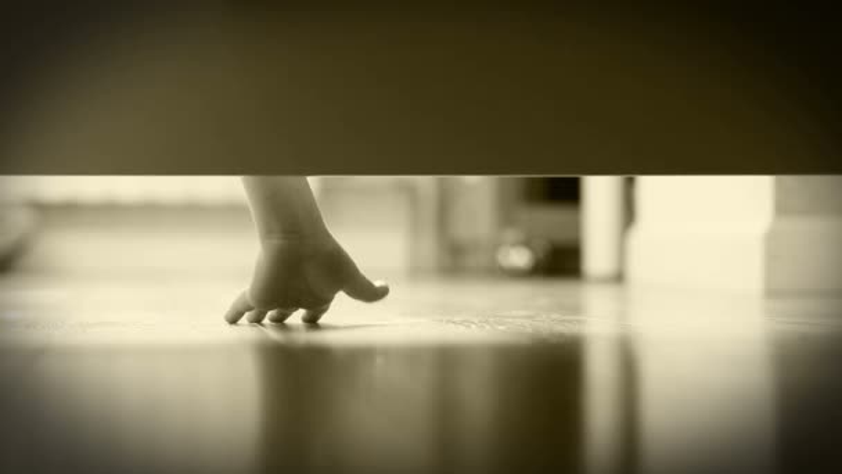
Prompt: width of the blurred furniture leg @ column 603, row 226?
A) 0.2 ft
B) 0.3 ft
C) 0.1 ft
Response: A

